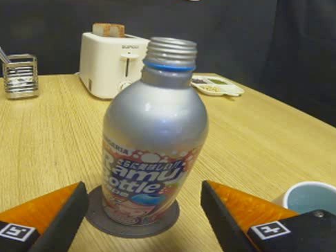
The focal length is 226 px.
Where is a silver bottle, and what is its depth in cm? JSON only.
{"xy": [153, 141], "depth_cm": 11.7}
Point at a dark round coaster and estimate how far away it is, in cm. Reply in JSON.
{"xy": [132, 224], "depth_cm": 16.9}
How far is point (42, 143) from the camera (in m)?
0.279
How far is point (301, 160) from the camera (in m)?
0.289
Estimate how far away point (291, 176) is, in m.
0.253
